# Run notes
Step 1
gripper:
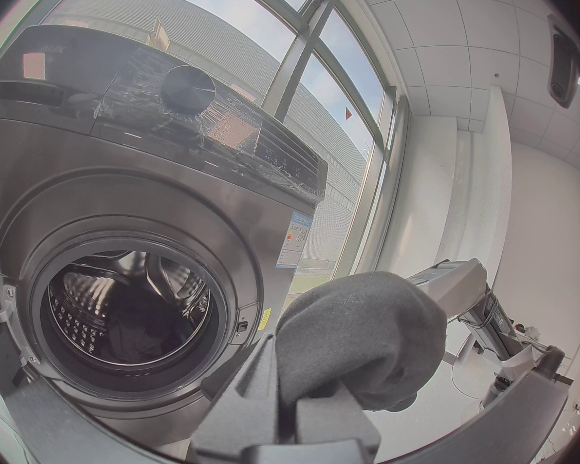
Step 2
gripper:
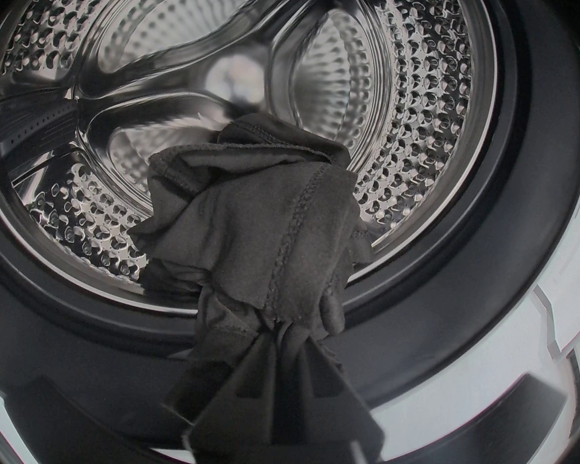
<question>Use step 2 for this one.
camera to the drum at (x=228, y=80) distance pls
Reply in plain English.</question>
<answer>The image puts the drum at (x=228, y=80) at a depth of 16.6cm.</answer>
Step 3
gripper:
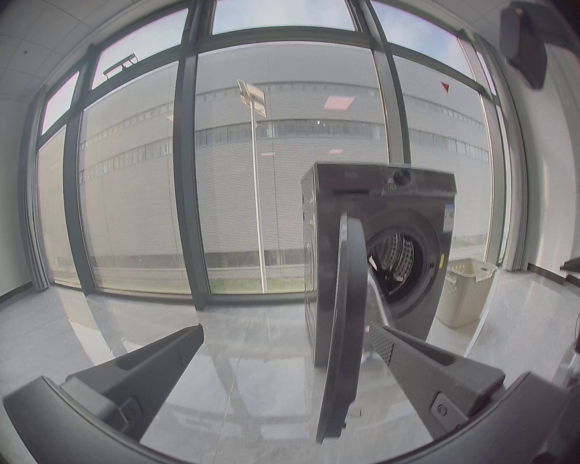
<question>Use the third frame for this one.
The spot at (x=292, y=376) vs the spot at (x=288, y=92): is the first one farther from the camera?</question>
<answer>No</answer>
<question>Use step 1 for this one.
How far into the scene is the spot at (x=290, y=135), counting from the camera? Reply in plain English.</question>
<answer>From the lens, the spot at (x=290, y=135) is about 27.1cm away.</answer>
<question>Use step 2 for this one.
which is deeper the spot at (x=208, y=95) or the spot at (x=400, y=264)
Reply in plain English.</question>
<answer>Of the spot at (x=208, y=95) and the spot at (x=400, y=264), the more remote from the camera is the spot at (x=208, y=95).</answer>
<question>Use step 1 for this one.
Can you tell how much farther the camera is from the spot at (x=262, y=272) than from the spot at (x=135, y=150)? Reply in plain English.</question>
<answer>The range offset of the spot at (x=262, y=272) beyond the spot at (x=135, y=150) is 17.5cm.</answer>
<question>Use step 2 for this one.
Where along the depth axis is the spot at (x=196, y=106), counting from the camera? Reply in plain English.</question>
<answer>The distance between the lens and the spot at (x=196, y=106) is 16.9cm.</answer>
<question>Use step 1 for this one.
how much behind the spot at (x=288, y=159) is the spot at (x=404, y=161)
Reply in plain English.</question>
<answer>The difference in camera distance, the spot at (x=404, y=161) minus the spot at (x=288, y=159), is 185.0cm.</answer>
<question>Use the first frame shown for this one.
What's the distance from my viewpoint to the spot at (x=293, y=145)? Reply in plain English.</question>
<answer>The scene depth at the spot at (x=293, y=145) is 27.8cm.</answer>
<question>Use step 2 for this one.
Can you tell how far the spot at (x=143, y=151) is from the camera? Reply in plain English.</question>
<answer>The spot at (x=143, y=151) has a depth from the camera of 18.9cm.</answer>
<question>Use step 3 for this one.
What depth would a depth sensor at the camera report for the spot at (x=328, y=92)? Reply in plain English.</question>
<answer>Measured from the camera, the spot at (x=328, y=92) is 103.7cm away.</answer>
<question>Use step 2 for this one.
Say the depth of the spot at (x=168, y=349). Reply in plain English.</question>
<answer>Measured from the camera, the spot at (x=168, y=349) is 7.2cm away.</answer>
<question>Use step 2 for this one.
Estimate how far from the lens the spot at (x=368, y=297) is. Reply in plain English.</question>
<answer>From the lens, the spot at (x=368, y=297) is about 10.1cm away.</answer>
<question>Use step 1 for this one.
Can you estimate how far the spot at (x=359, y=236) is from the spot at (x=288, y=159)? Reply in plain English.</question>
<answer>The segment joining the spot at (x=288, y=159) and the spot at (x=359, y=236) has a length of 183.6cm.</answer>
